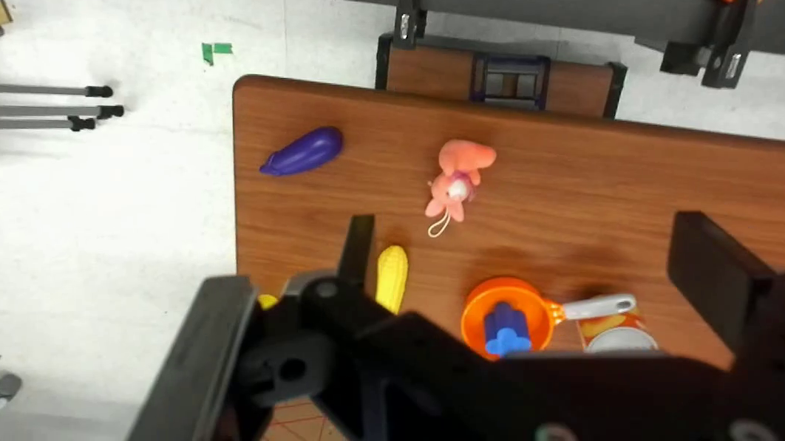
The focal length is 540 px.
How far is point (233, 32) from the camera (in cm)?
129.1
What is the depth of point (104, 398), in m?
1.786
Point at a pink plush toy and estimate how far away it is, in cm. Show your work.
Position in the image: (466, 155)
Opposite edges: (435, 178), (471, 197)
Span in the image = √((471 - 435)² + (197 - 178)²) = 41 px
Physical span ≈ 3.7 cm
Distance from the camera = focal length × physical span / span in the image = 540 × 3.7 / 41 = 48.7 cm
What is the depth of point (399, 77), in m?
1.185
